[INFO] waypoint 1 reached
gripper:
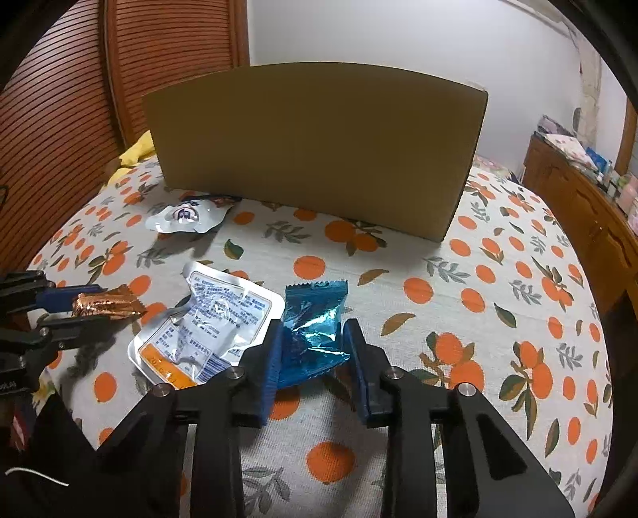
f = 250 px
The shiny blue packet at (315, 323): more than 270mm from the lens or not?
No.
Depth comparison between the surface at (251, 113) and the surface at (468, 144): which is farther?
The surface at (251, 113).
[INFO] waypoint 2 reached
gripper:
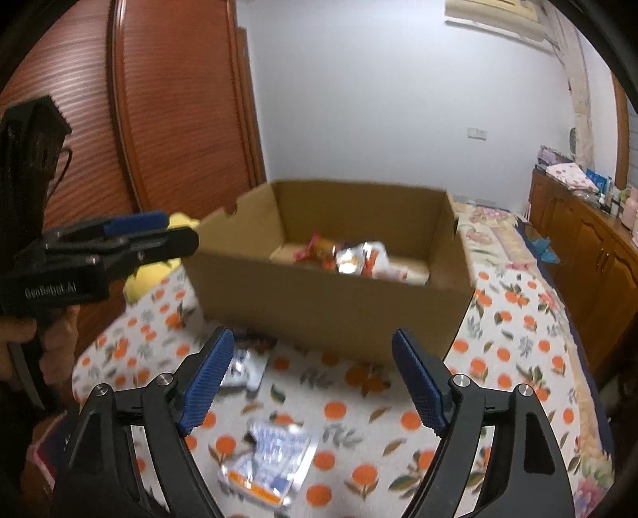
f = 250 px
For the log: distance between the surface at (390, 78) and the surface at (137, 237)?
2116mm.
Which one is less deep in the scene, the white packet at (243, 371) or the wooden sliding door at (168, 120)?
The white packet.
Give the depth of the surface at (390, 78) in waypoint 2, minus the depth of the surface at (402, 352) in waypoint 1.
1340mm.
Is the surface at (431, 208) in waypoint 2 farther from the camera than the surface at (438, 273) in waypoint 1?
Yes.
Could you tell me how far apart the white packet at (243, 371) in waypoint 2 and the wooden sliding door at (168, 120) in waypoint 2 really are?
969mm.
